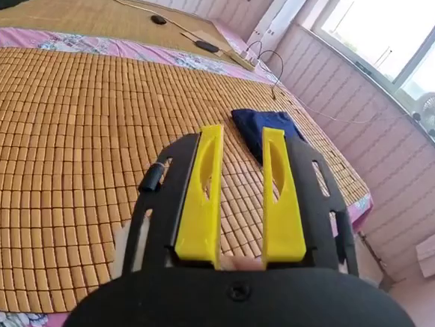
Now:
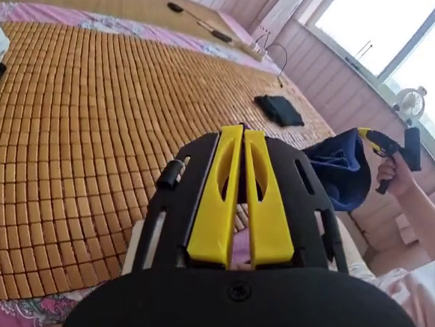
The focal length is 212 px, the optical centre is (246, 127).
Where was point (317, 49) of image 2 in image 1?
[324, 55]
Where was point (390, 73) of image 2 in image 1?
[408, 76]
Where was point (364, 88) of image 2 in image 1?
[378, 96]
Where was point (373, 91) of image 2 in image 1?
[389, 99]
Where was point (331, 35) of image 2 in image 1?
[340, 39]
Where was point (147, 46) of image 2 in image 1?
[104, 62]
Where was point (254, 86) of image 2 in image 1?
[233, 100]
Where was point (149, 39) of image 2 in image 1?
[110, 55]
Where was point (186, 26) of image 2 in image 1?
[164, 39]
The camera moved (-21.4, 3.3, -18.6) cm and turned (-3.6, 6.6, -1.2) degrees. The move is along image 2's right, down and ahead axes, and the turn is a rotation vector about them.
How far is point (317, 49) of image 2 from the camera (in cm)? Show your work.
Same point in image 1: (324, 55)
Lens distortion: too large to triangulate
Depth ≈ 206.4 cm
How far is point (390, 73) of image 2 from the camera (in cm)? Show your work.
Same point in image 1: (408, 76)
Lens distortion: too large to triangulate
Depth ≈ 174.5 cm
